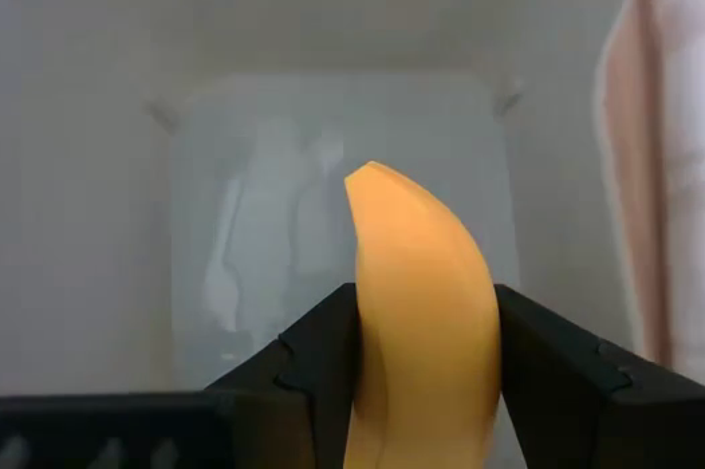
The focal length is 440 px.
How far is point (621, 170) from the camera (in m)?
0.172
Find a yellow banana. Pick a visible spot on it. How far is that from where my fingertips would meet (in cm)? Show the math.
Where the fingertips would meet: pixel (429, 308), depth ≈ 11.0 cm
Yellow banana: pixel (418, 282), depth ≈ 8.9 cm
Ahead = object depth - fingertip depth = 8.9 - 11.0 = -2.1 cm
Right of the fingertips ≈ -0.4 cm
Down from the fingertips ≈ -0.9 cm
Total distance = √(ahead² + right² + down²) = √((-2.1)² + (-0.4)² + (-0.9)²) = 2.3 cm
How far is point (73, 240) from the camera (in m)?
0.108
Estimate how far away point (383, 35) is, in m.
0.145
